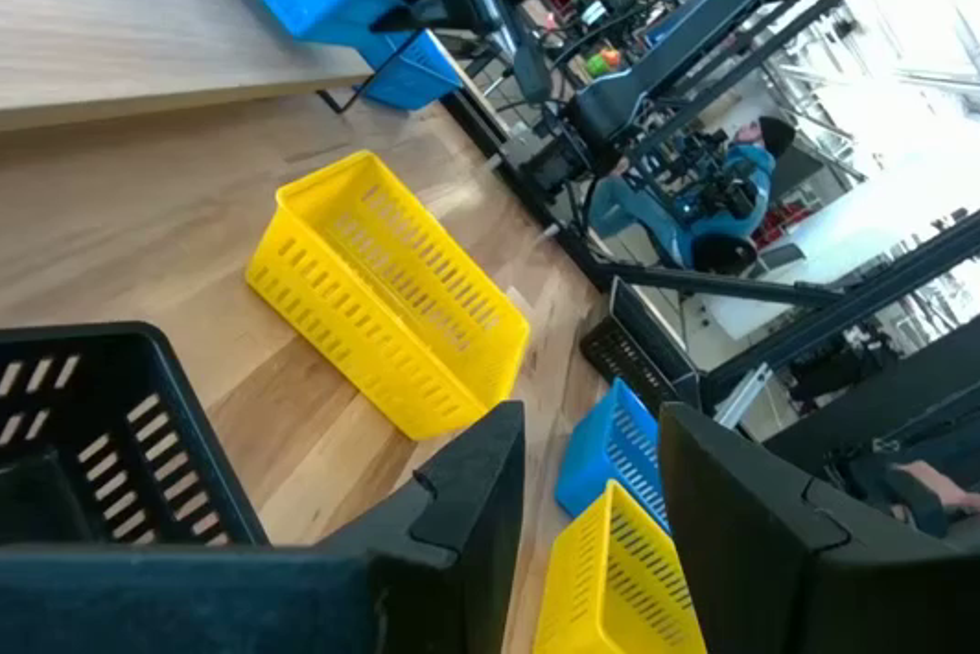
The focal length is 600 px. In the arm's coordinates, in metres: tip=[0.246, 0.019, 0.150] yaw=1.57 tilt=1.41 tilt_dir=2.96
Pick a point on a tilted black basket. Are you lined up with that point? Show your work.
Tilted black basket: at (65, 443)
Going straight down, the gripper lands: below the picture
Gap right in the picture ≈ -0.067 m
Gap up in the picture ≈ 0.054 m
Picture right, in the arm's axes = (cos(yaw), sin(yaw)) = (cos(1.57), sin(1.57)) = (0.001, 1.000)
Picture up, in the arm's axes = (-sin(yaw), cos(yaw)) = (-1.000, 0.001)
Move = gap right × picture right + gap up × picture up = -0.067 × (0.001, 1.000) + 0.054 × (-1.000, 0.001) = (-0.054, -0.067) m
Target = tip + move = (0.246, 0.019) + (-0.054, -0.067) = (0.192, -0.048) m
Length of the move = √((-0.054)² + (-0.067)²) = 0.086 m
Lined up (within 0.02 m)? 0.086 ≥ 0.02, so no
